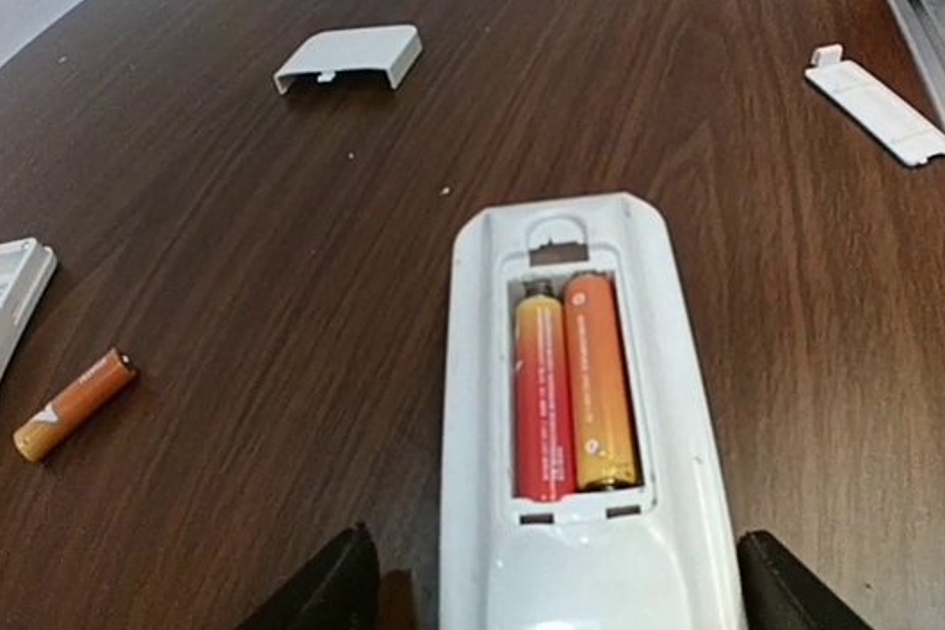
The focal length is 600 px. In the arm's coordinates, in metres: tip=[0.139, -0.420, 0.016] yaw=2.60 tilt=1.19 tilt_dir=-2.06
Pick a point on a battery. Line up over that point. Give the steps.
Battery: pixel (602, 442)
Going straight down, the gripper lands at: (556, 565)
Offset right in the picture ≈ 0.009 m
Offset up in the picture ≈ 0.018 m
Picture right, in the arm's axes = (cos(yaw), sin(yaw)) = (cos(2.60), sin(2.60)) = (-0.857, 0.516)
Picture up, in the arm's axes = (-sin(yaw), cos(yaw)) = (-0.516, -0.857)
Move = offset right * picture right + offset up * picture up = 0.009 * (-0.857, 0.516) + 0.018 * (-0.516, -0.857) = (-0.017, -0.011) m
Target = tip + move = (0.139, -0.420) + (-0.017, -0.011) = (0.122, -0.431) m
Length of the move = sqrt((-0.017)^2 + (-0.011)^2) = 0.02025 m
Lined up before moving (within 0.02 m)? 0.02025 >= 0.02, so no
